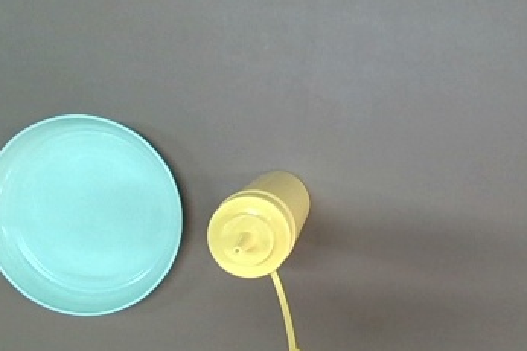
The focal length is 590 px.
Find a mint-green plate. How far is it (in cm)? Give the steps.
Position in the image: (81, 202)
Edges: (8, 142), (154, 287)
Span in pixels = sqrt((154 - 8)**2 + (287 - 142)**2) = 206 px
True span ~ 19.9 cm
Distance = focal length * true span / span in pixels = 590 * 19.9 / 206 = 57.0 cm
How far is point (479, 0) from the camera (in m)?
0.572
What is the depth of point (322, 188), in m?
0.589
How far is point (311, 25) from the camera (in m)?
0.575
